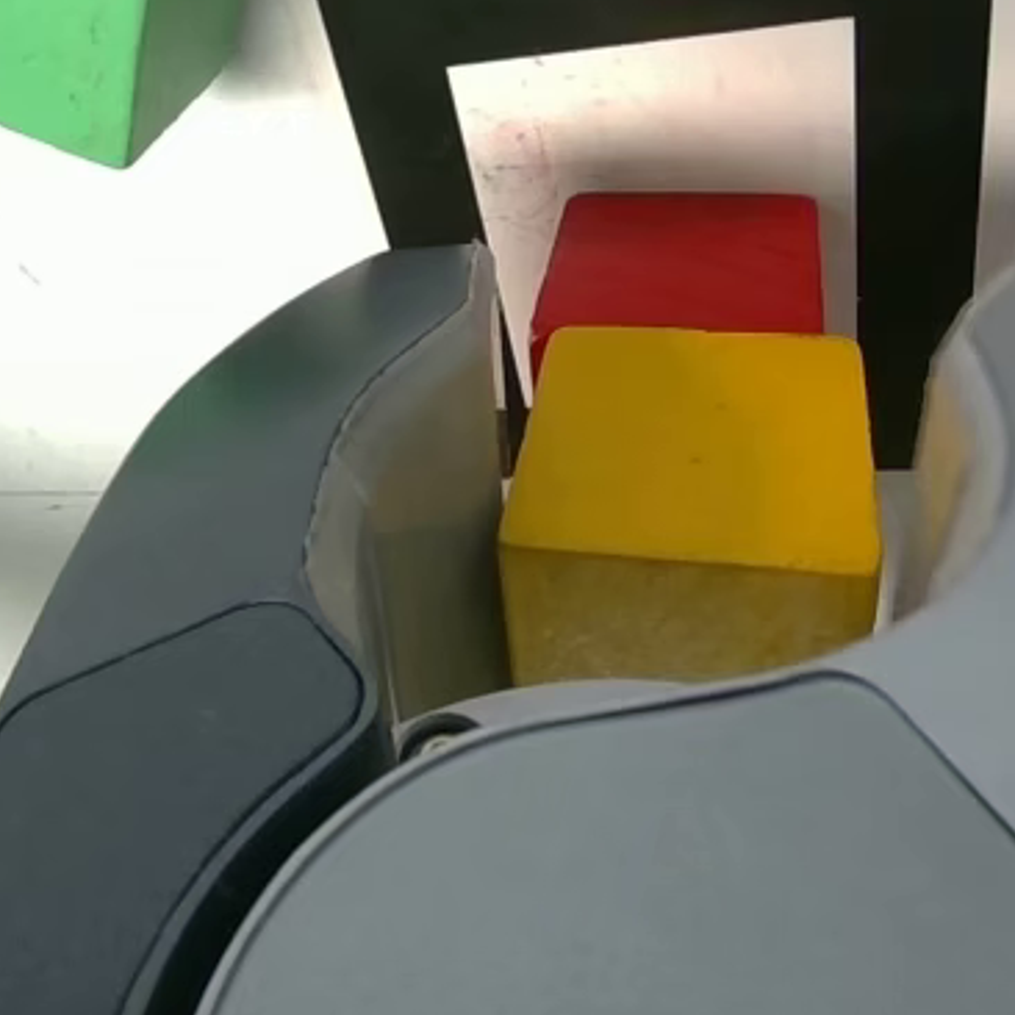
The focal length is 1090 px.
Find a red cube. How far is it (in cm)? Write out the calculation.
Location: (639, 259)
Opposite edges: (542, 288), (819, 266)
Span in pixels = √((819 - 542)² + (288 - 266)²) = 278 px
Actual span ≈ 4.0 cm
Depth = focal length · actual span / span in pixels = 1090 · 4.0 / 278 = 15.7 cm
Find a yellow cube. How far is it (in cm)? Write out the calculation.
Location: (689, 528)
Opposite edges: (510, 507), (875, 496)
Span in pixels = √((875 - 510)² + (507 - 496)²) = 365 px
Actual span ≈ 4.0 cm
Depth = focal length · actual span / span in pixels = 1090 · 4.0 / 365 = 11.9 cm
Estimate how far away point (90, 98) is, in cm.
14.0
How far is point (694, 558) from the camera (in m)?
0.113
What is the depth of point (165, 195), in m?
0.197
